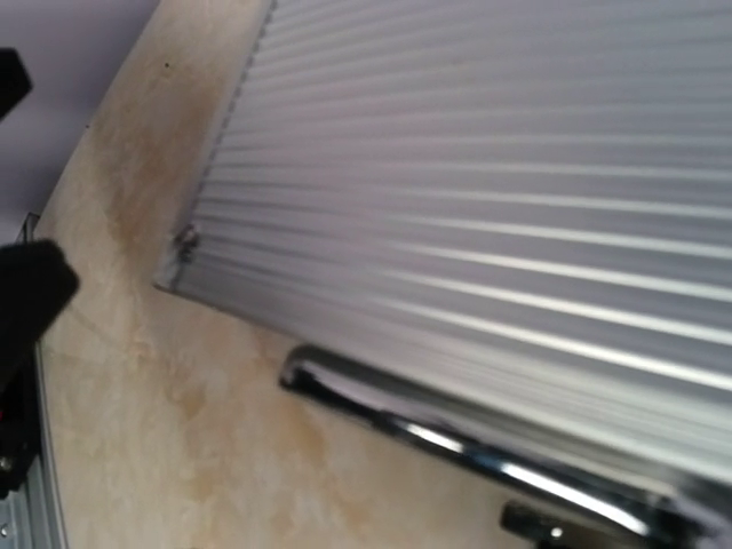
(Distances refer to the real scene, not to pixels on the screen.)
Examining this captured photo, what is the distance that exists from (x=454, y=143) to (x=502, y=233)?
20 millimetres

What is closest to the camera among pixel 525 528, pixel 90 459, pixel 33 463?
pixel 525 528

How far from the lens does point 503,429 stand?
0.076 m

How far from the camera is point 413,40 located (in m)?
0.110

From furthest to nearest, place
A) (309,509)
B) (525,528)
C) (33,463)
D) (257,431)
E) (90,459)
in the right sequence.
(33,463), (90,459), (257,431), (309,509), (525,528)

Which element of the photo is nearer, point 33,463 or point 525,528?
point 525,528

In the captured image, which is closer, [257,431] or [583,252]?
[583,252]

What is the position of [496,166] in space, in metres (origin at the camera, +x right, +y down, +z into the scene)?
(0.020, -0.016, 0.085)

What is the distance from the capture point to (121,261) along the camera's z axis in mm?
342

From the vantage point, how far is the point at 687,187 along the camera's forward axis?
0.064 meters

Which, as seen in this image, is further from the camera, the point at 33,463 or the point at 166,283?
the point at 33,463

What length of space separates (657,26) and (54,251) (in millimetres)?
120

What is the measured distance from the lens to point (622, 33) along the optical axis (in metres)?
0.077

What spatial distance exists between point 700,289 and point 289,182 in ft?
0.284

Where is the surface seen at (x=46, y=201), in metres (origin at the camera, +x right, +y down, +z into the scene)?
(-0.333, -0.078, 0.571)

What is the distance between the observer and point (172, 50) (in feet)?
1.341

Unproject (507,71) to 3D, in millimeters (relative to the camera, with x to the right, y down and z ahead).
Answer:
(24, -33, 90)

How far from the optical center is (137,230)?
1.112 feet

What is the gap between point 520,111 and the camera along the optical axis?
0.086 metres

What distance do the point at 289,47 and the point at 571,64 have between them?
3.34 inches

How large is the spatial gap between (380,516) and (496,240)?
10.6cm

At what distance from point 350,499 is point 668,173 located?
0.134 meters

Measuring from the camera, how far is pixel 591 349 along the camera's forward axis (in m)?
0.068
